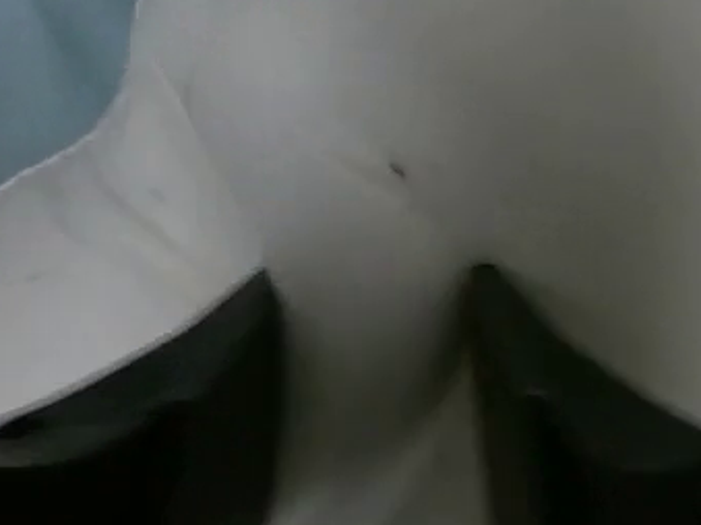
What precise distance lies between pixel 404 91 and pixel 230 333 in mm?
59

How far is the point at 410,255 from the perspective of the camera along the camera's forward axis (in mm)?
144

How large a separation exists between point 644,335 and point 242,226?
76 mm

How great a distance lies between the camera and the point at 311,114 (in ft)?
0.47

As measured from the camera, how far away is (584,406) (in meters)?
0.08

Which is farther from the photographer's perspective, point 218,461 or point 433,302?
point 433,302

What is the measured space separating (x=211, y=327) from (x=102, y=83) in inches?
7.20

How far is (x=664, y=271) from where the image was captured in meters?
0.15

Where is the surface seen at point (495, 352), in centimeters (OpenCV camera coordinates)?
(1.8, 1.1, 10.3)

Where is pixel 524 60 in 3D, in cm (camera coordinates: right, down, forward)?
(3.2, -3.7, 14.5)

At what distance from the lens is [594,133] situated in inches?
5.77

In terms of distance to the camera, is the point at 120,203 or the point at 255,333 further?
the point at 120,203

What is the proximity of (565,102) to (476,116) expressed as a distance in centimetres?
1.7

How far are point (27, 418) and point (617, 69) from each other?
115 millimetres

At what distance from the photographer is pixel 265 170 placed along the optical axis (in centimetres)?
14.4

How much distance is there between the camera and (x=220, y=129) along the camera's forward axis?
0.15 m

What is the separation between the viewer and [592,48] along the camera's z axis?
0.478ft

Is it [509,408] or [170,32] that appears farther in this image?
[170,32]

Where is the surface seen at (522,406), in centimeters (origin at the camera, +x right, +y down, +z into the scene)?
(1.8, 1.5, 8.4)

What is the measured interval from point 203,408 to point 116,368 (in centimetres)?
1.5

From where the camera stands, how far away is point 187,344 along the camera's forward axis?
105 millimetres
